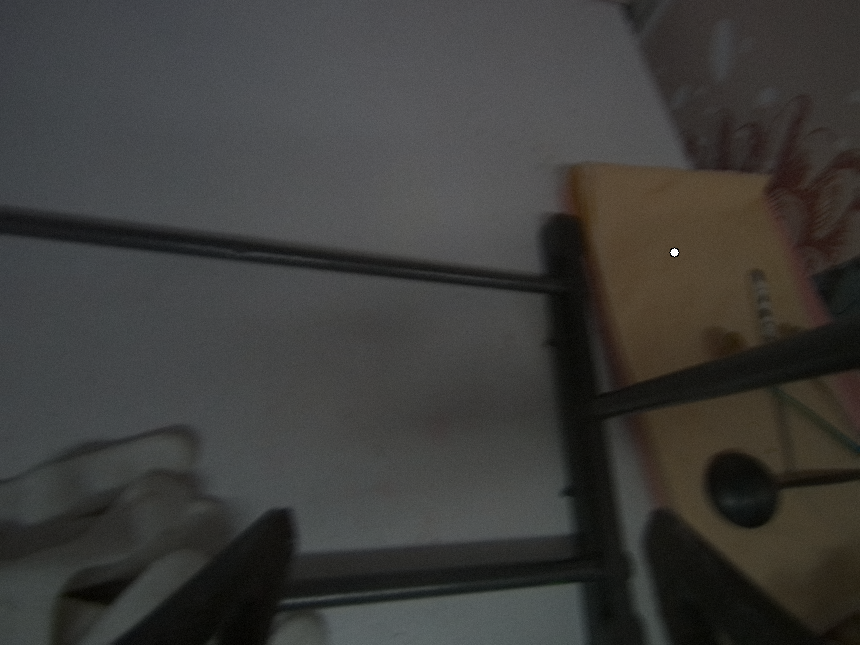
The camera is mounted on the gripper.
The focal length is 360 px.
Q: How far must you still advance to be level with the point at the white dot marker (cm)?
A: 27.8 centimetres
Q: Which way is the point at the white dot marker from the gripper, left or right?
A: Right
